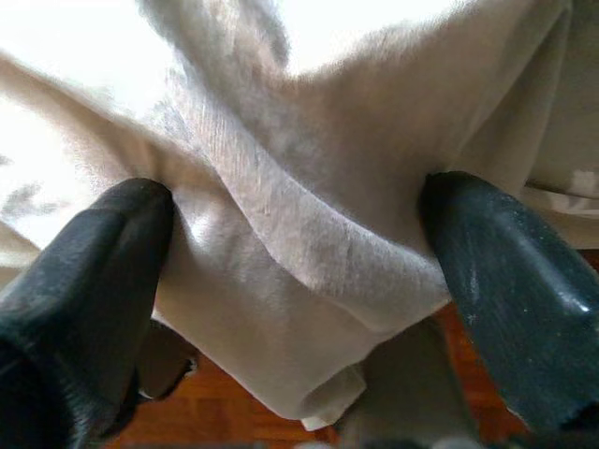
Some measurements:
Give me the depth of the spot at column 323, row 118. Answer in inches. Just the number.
2.9
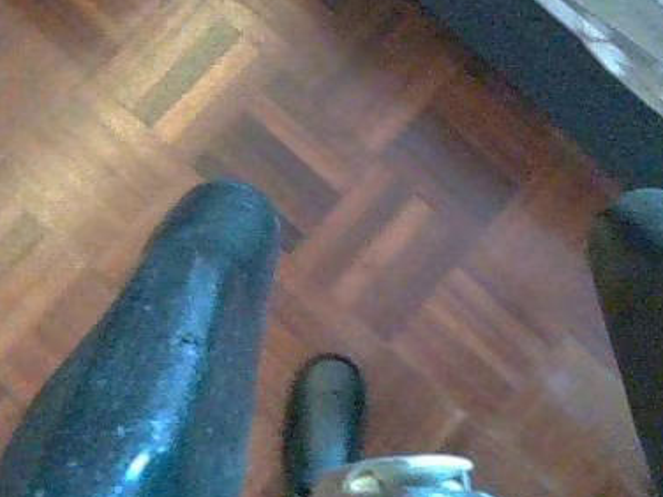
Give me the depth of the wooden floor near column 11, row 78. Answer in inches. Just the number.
27.1
